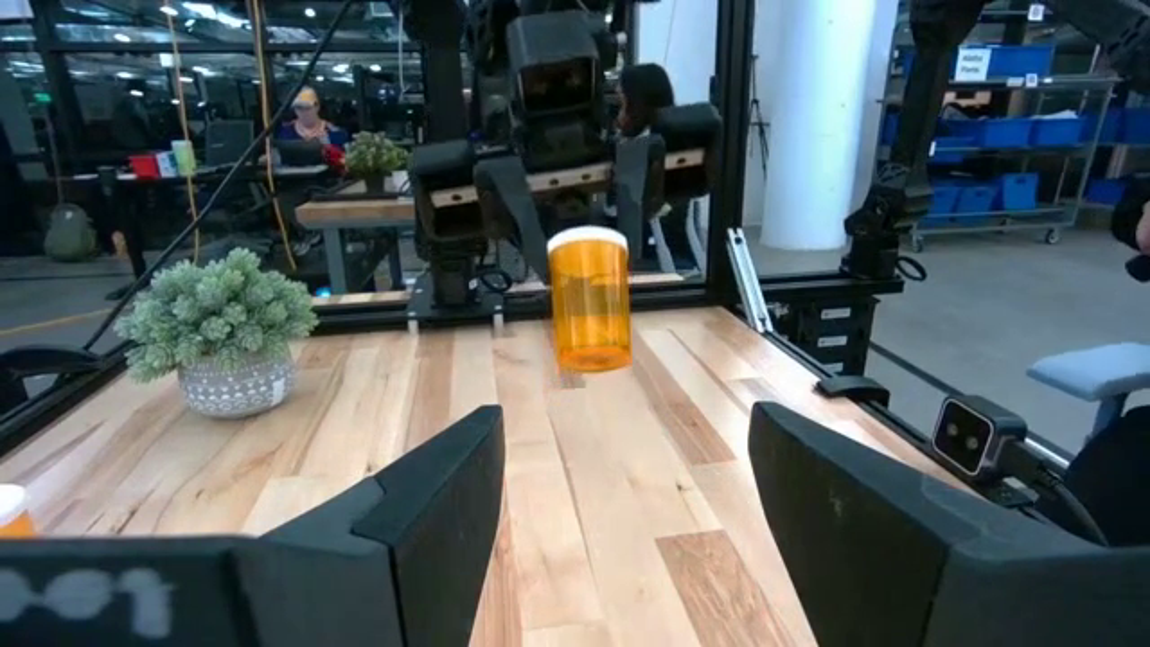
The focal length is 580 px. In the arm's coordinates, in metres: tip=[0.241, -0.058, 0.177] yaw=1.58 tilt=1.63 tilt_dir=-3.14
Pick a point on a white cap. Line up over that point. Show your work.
White cap: at (577, 234)
Where the gripper would land: below the picture
Offset right in the picture ≈ -0.011 m
Offset up in the picture ≈ 0.206 m
Picture right, in the arm's axes = (cos(yaw), sin(yaw)) = (cos(1.58), sin(1.58)) = (-0.009, 1.000)
Picture up, in the arm's axes = (-sin(yaw), cos(yaw)) = (-1.000, -0.009)
Move = offset right · picture right + offset up · picture up = -0.011 · (-0.009, 1.000) + 0.206 · (-1.000, -0.009) = (-0.206, -0.013) m
Target = tip + move = (0.241, -0.058) + (-0.206, -0.013) = (0.035, -0.071) m
Length of the move = √((-0.206)² + (-0.013)²) = 0.206 m
Lined up before the move (within 0.02 m)? 0.206 ≥ 0.02, so no
